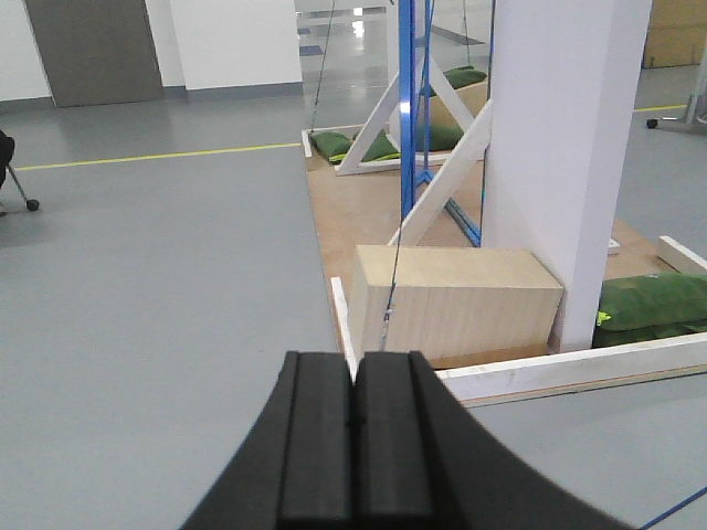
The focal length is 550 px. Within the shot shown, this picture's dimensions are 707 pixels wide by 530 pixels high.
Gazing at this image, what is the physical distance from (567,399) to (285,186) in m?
1.841

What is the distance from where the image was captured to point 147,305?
1888 mm

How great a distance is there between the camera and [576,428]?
129.1cm

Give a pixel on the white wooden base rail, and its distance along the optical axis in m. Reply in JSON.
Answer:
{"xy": [574, 370], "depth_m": 1.371}

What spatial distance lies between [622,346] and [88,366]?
1.465 metres

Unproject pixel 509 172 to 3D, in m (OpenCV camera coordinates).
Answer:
(0.460, -0.222, 1.618)

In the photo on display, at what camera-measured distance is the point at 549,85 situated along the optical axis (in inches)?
52.42

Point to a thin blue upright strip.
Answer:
(409, 109)

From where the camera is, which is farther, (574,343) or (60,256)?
(60,256)

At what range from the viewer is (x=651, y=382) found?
1.414 meters

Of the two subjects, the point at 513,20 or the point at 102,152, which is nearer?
the point at 513,20

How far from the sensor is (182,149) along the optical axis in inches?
138.77

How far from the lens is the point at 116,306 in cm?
189.9

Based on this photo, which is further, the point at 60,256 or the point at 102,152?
the point at 102,152

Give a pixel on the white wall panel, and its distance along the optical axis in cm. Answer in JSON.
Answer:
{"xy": [558, 166], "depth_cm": 132.8}

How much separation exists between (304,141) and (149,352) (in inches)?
72.30

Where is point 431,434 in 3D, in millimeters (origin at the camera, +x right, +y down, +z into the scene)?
(14, 32, 96)

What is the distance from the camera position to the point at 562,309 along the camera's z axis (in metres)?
1.378

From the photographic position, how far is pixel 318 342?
1.638m

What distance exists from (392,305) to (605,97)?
63.2cm
